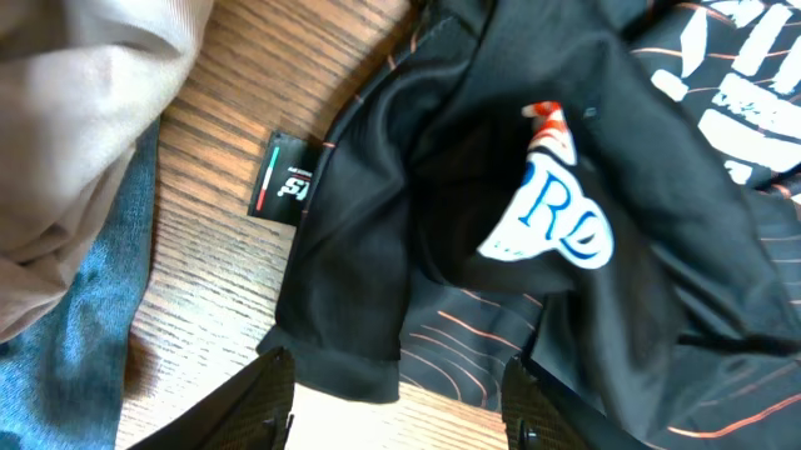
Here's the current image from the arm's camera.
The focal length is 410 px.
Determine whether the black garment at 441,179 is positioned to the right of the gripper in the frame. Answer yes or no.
Yes.

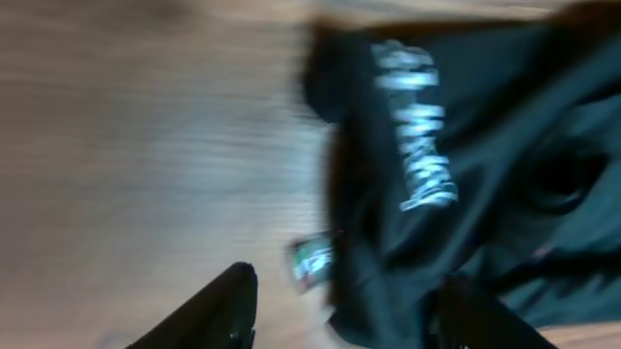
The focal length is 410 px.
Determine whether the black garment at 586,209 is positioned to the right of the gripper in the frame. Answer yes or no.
Yes.

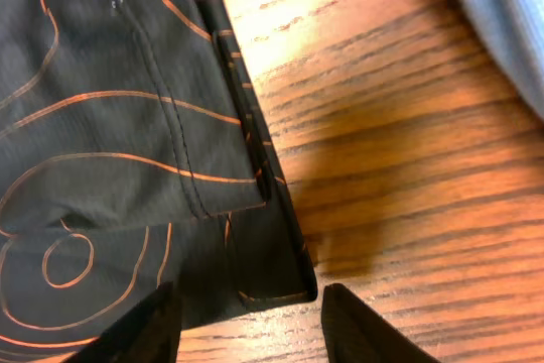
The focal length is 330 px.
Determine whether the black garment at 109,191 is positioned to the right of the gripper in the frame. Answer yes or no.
No.

